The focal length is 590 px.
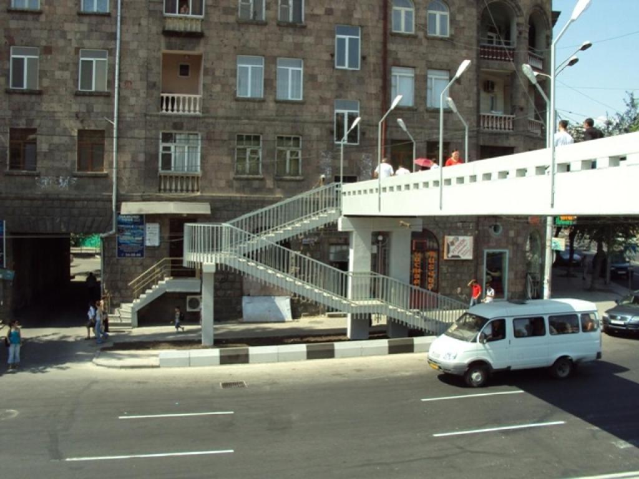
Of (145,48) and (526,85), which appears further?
(526,85)

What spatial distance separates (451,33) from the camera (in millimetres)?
26969

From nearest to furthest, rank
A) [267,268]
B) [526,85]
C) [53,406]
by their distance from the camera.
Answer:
[53,406], [267,268], [526,85]

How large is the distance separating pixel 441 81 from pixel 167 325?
53.0ft

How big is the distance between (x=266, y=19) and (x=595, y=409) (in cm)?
1968

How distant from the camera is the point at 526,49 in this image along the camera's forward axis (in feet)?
92.7

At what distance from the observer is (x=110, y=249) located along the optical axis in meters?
23.7

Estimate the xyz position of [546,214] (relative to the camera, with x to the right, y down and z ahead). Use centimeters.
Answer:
(390, -42, 1010)

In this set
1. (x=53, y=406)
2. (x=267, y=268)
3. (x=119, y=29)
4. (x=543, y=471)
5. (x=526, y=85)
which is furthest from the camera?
(x=526, y=85)

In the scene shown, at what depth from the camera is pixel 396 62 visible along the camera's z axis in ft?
86.2

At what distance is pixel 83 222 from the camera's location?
23562 millimetres

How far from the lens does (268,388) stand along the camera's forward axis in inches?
563

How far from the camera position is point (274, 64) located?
82.1 feet

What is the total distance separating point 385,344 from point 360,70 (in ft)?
43.4

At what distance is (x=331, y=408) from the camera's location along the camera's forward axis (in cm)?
1262

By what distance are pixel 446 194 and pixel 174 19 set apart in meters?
16.2

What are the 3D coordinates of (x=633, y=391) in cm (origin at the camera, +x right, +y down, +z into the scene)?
(742, 360, 1396)

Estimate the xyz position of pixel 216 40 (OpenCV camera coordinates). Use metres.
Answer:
(-4.30, -8.28, 24.58)

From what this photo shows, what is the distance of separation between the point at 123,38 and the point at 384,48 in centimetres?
1106

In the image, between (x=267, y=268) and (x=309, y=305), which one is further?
(x=309, y=305)

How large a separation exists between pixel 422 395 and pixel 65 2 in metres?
20.7

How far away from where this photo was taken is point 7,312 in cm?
2294
